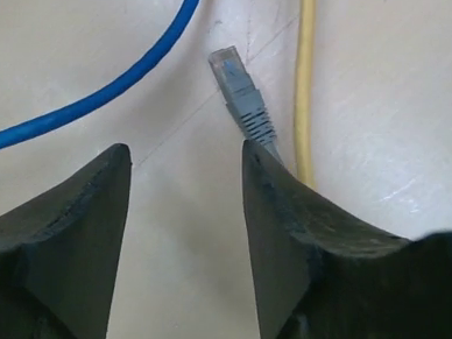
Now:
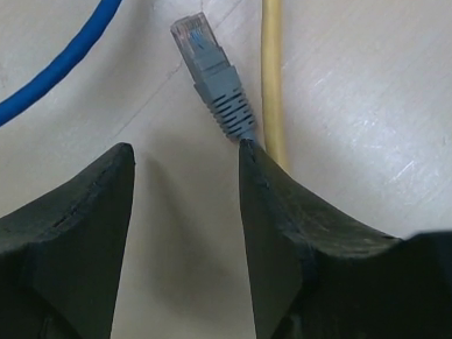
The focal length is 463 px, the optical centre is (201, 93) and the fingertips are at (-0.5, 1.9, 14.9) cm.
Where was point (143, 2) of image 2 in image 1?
[201, 29]
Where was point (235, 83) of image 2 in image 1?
[259, 103]
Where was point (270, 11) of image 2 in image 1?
[305, 41]
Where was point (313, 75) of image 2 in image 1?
[337, 97]
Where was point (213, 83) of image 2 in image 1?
[241, 103]
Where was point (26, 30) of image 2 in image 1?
[103, 47]
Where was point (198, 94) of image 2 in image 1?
[229, 112]
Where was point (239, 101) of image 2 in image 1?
[262, 118]
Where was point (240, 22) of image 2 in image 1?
[279, 49]
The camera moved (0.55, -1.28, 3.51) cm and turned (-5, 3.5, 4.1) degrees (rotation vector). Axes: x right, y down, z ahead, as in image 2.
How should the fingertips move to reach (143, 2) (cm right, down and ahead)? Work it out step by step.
Same point in image 1: (201, 29)
Lens distortion: small
Without the rotation = (201, 29) rotated by (5, -3.5, -4.1) degrees = (166, -12)
Parallax in x = 166 - 143 = 23 px
Pixels from centre = 166 - 201 = -35 px
Depth = (focal length × move right - pixels from centre × move ahead) / parallax = (463 × 0.55 - (-35) × 3.51) / 23 = (254.65 - (-122.85)) / 23 = 377.5 / 23 = 16.4 cm
Right of the camera = (x - centre x) × depth / focal length = (143 - 201) × 16.4 / 463 = -2.1 cm
Down from the camera = (y - centre y) × depth / focal length = (2 - 93) × 16.4 / 463 = -3.2 cm
Offset = (right, down, depth) - fingertips = (-2.1, -3.2, 16.4) - (-0.5, 1.9, 14.9) = (-1.6, -5.1, 1.5) cm
Between the fingers? no
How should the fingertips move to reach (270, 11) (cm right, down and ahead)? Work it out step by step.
Same point in image 1: (305, 41)
Lens distortion: small
Without the rotation = (305, 41) rotated by (5, -3.5, -4.1) degrees = (272, -6)
Parallax in y = -6 - 11 = -17 px
Pixels from centre = -6 - 93 = -99 px
Depth = (focal length × move down - pixels from centre × move ahead) / parallax = (463 × (-1.28) - (-99) × 3.51) / (-17) = (-592.64 - (-347.49)) / (-17) = -245.15 / (-17) = 14.4 cm
Right of the camera = (x - centre x) × depth / focal length = (270 - 201) × 14.4 / 463 = 2.1 cm
Down from the camera = (y - centre y) × depth / focal length = (11 - 93) × 14.4 / 463 = -2.6 cm
Offset = (right, down, depth) - fingertips = (2.1, -2.6, 14.4) - (-0.5, 1.9, 14.9) = (2.6, -4.5, -0.5) cm
Between the fingers? no
